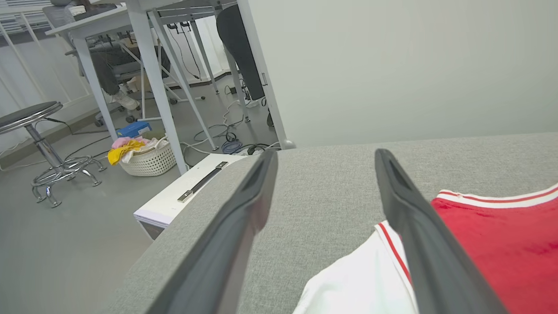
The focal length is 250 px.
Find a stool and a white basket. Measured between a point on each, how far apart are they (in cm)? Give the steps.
Stool: pixel (63, 170), depth ≈ 124.6 cm
White basket: pixel (150, 163), depth ≈ 118.2 cm
Gap in the image plane ≈ 53.6 cm
Depth gap = 124.6 - 118.2 = 6.4 cm
Straight-line distance = √(gap in the image plane² + depth gap²) = √(53.6² + 6.4²) = 54.0 cm
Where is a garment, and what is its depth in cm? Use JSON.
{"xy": [548, 240], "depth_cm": 20.1}
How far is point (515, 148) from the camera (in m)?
0.339
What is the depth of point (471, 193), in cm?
27.6
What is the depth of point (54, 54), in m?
2.145
